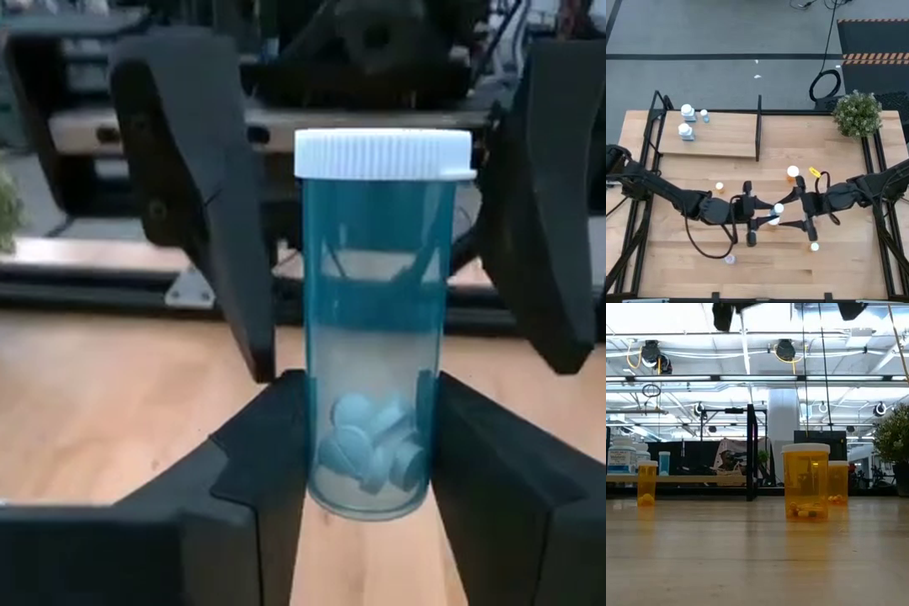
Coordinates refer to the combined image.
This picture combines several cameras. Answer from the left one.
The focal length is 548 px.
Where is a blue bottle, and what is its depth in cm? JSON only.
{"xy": [379, 320], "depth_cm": 8.2}
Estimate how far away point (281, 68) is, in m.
0.143
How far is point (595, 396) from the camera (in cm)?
46.1
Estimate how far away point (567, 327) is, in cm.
9.9
